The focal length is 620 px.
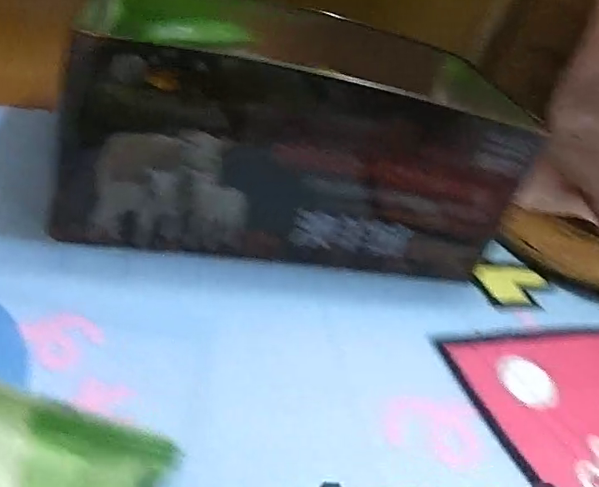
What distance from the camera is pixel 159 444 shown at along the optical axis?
15.5 cm

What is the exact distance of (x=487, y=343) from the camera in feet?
0.865

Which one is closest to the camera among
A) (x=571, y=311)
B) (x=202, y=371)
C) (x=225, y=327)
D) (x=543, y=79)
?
(x=202, y=371)

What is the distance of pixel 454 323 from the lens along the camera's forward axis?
270mm

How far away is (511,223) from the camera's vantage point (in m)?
0.365

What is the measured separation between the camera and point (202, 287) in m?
0.244

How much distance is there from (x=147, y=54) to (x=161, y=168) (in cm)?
4.6

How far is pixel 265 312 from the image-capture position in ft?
0.794

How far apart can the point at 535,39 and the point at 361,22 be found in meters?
0.129

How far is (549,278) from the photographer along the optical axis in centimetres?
33.3

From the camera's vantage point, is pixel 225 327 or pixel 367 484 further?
pixel 225 327

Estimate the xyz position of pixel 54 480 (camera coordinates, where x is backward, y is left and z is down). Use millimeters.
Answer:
(-136, 63, 54)

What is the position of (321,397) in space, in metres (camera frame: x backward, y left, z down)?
(-0.213, -0.007, 0.053)

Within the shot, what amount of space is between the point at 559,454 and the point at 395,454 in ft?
0.236

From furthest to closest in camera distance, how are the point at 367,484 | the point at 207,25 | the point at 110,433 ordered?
the point at 207,25
the point at 367,484
the point at 110,433

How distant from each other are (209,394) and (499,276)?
0.596 feet

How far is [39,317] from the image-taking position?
0.208 metres

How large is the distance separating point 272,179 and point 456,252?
99 mm

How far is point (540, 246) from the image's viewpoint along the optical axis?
346 mm

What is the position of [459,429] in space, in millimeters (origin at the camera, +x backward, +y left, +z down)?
(-216, -58, 69)

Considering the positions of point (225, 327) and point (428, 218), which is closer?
point (225, 327)

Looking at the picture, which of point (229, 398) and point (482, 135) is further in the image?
point (482, 135)

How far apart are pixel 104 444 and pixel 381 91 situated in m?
0.161
